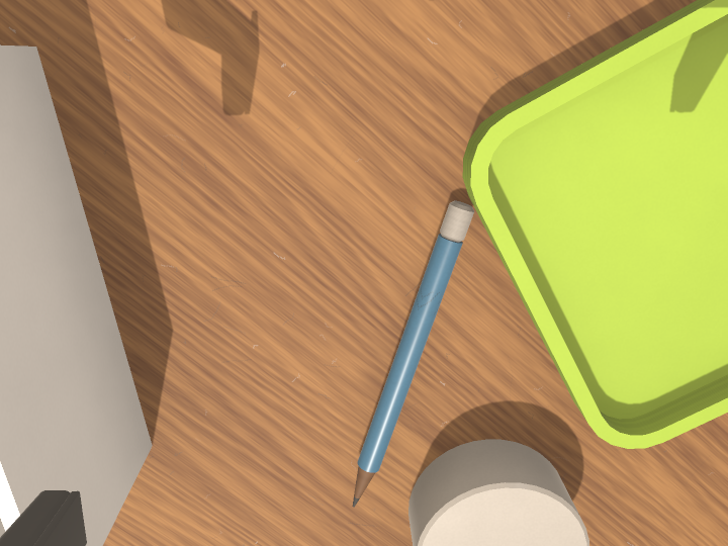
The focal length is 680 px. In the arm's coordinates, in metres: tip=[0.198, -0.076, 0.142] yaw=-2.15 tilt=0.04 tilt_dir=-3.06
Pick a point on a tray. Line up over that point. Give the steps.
Tray: pixel (622, 223)
Where the gripper would land: (388, 297)
Offset right in the image ≈ 0.067 m
Offset up in the image ≈ 0.024 m
Image right, in the arm's axes = (cos(yaw), sin(yaw)) = (cos(-2.15), sin(-2.15)) = (-0.547, -0.837)
Image up, in the arm's axes = (-sin(yaw), cos(yaw)) = (0.837, -0.547)
Move = offset right * image right + offset up * image up = 0.067 * (-0.547, -0.837) + 0.024 * (0.837, -0.547) = (-0.017, -0.069) m
Target = tip + move = (0.198, -0.076) + (-0.017, -0.069) = (0.181, -0.145) m
Distance to move = sqrt((-0.017)^2 + (-0.069)^2) = 0.071 m
Lined up already (within 0.02 m)? 0.071 >= 0.02, so no
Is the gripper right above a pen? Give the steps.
Pen: pixel (413, 342)
Where the gripper would land: (388, 297)
Offset right in the image ≈ 0.007 m
Offset up in the image ≈ -0.011 m
Image right, in the arm's axes = (cos(yaw), sin(yaw)) = (cos(-2.15), sin(-2.15)) = (-0.547, -0.837)
Image up, in the arm's axes = (-sin(yaw), cos(yaw)) = (0.837, -0.547)
Move = offset right * image right + offset up * image up = 0.007 * (-0.547, -0.837) + (-0.011) * (0.837, -0.547) = (-0.013, 0.000) m
Target = tip + move = (0.198, -0.076) + (-0.013, 0.000) = (0.185, -0.076) m
Distance to move = sqrt((-0.013)^2 + 0.000^2) = 0.013 m
Lined up (within 0.02 m)? 0.013 < 0.02, so yes
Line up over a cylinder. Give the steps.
Cylinder: pixel (493, 499)
Where the gripper would land: (388, 297)
Offset right in the image ≈ 0.029 m
Offset up in the image ≈ -0.052 m
Image right, in the arm's axes = (cos(yaw), sin(yaw)) = (cos(-2.15), sin(-2.15)) = (-0.547, -0.837)
Image up, in the arm's axes = (-sin(yaw), cos(yaw)) = (0.837, -0.547)
Move = offset right * image right + offset up * image up = 0.029 * (-0.547, -0.837) + (-0.052) * (0.837, -0.547) = (-0.059, 0.004) m
Target = tip + move = (0.198, -0.076) + (-0.059, 0.004) = (0.139, -0.072) m
Distance to move = sqrt((-0.059)^2 + 0.004^2) = 0.059 m
Lined up already (within 0.02 m)? 0.059 >= 0.02, so no
